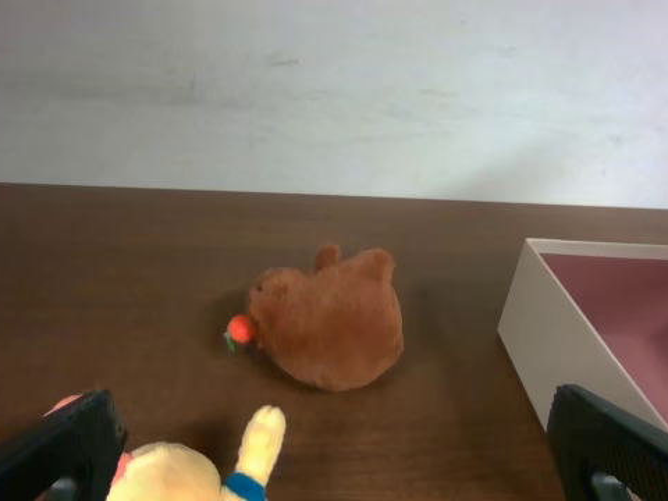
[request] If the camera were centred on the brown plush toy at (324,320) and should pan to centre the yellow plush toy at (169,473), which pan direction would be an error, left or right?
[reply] right
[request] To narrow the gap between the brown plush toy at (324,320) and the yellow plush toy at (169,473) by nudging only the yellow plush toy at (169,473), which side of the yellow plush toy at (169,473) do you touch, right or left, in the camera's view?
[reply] left
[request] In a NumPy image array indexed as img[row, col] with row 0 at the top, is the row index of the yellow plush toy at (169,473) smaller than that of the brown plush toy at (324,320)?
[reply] no
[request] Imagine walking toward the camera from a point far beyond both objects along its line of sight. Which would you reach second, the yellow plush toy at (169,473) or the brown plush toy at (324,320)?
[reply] the yellow plush toy
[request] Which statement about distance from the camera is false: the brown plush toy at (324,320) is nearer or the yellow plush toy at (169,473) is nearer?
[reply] the brown plush toy is nearer
